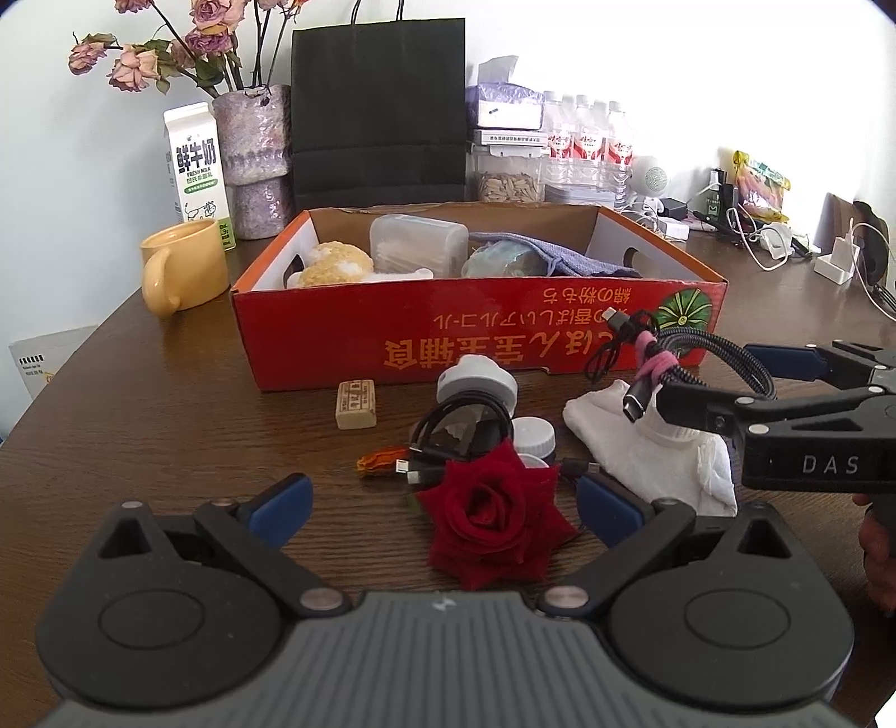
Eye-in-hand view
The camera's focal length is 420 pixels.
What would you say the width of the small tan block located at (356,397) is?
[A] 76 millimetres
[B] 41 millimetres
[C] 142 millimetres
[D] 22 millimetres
[D] 22 millimetres
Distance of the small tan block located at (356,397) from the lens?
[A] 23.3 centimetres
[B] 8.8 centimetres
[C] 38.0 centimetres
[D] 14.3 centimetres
[A] 23.3 centimetres
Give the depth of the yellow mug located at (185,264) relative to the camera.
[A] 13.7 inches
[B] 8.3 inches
[A] 13.7 inches
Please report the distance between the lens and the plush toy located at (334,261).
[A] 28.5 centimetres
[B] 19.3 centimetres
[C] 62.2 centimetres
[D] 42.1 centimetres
[A] 28.5 centimetres
